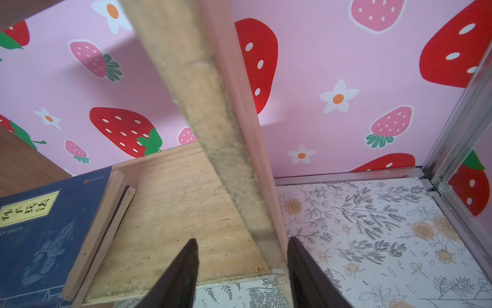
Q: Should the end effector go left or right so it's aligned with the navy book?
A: left
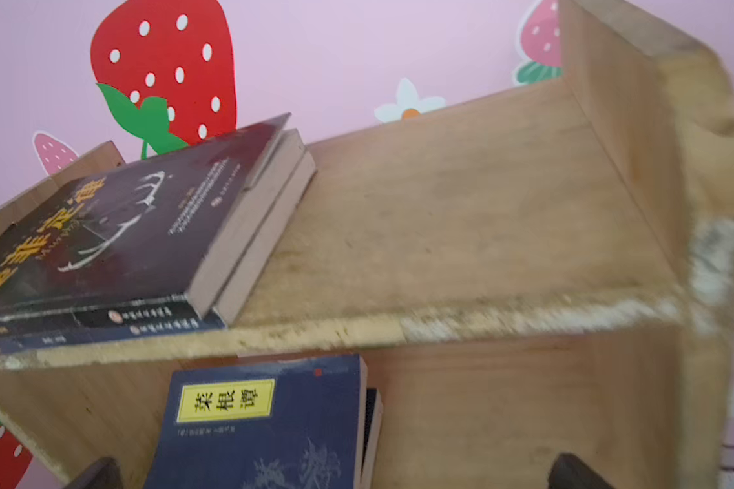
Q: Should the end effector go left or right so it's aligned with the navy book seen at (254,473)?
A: left
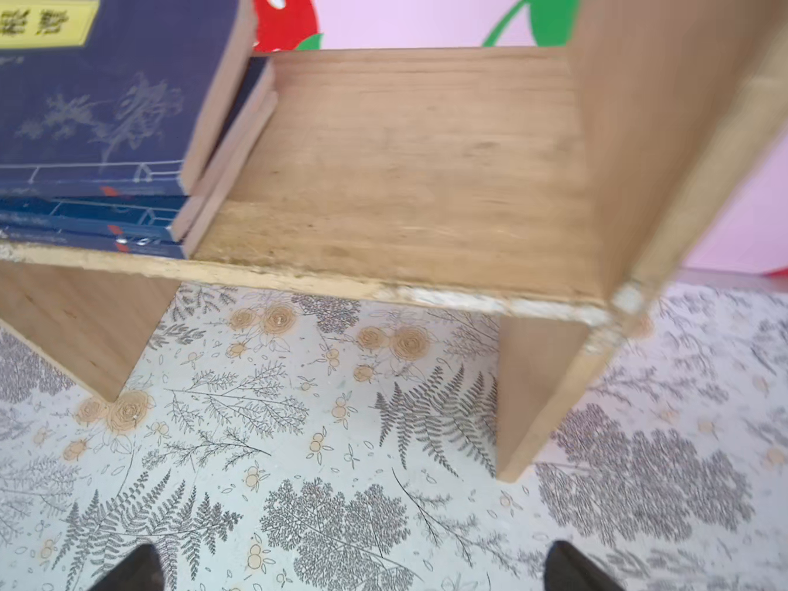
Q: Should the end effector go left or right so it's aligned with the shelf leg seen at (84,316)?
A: left
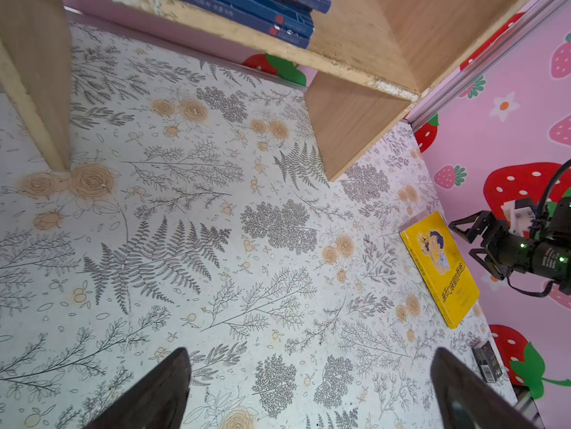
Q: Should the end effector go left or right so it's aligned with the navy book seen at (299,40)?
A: left
